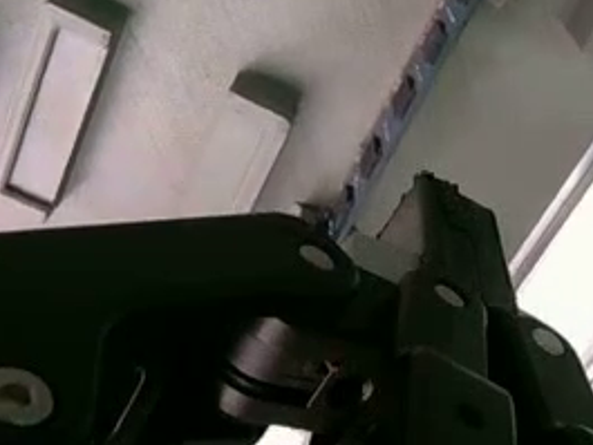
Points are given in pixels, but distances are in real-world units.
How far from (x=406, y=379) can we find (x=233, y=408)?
25mm

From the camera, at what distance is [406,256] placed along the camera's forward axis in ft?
0.452

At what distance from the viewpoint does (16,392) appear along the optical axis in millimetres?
77

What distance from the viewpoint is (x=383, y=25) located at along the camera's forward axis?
8.76 inches

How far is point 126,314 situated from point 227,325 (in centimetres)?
1.6

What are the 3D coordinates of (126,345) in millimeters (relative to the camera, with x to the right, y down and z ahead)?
(-18, 13, 95)

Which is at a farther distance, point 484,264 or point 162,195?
point 162,195

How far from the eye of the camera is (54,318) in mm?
87

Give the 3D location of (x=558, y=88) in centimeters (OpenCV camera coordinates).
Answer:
(6.7, -3.4, 22.5)

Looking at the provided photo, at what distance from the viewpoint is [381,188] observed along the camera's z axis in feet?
0.794

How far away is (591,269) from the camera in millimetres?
252

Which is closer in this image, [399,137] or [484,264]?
[484,264]

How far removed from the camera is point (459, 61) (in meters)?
0.225

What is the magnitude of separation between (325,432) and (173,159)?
144 millimetres

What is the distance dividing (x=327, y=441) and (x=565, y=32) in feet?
0.474

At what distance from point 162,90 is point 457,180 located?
0.265 ft

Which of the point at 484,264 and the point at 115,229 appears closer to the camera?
the point at 115,229

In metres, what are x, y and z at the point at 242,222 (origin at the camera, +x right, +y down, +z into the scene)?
(-0.007, 0.000, 0.116)

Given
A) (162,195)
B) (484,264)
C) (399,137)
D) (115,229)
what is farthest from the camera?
(162,195)

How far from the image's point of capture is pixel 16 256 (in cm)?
9.4

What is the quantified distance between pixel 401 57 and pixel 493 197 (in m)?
0.046

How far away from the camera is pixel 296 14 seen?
224 mm

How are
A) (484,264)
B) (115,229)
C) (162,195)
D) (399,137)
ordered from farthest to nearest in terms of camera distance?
(162,195)
(399,137)
(484,264)
(115,229)
